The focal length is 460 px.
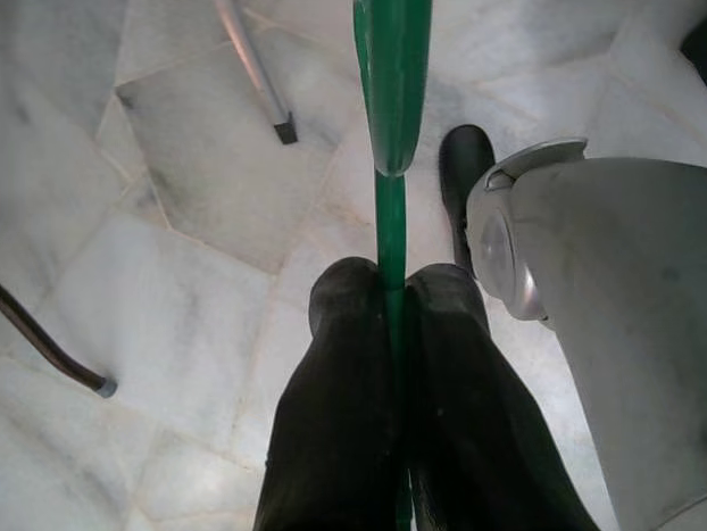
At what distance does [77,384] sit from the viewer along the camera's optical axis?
68.8 cm

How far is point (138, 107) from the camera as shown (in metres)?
0.61

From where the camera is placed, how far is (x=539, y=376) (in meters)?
0.59

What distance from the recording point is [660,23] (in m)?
0.52

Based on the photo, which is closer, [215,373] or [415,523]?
[415,523]

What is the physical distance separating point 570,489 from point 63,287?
0.76 meters

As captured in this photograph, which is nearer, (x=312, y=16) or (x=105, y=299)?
(x=312, y=16)

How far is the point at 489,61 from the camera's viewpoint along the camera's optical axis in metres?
0.54

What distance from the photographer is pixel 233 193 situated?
614 mm

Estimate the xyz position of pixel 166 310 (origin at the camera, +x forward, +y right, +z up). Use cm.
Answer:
(65.6, -26.8, -6.6)

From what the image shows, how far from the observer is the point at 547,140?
1.810ft

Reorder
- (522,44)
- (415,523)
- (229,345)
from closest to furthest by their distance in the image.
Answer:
(415,523) < (522,44) < (229,345)

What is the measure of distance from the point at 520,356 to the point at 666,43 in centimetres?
40.9

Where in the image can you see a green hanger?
(392,86)

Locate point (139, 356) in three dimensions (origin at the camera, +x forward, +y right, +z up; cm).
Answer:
(67.1, -31.5, -13.4)

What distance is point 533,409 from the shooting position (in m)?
0.06

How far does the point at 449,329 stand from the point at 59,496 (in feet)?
2.92

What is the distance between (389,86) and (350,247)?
536 mm
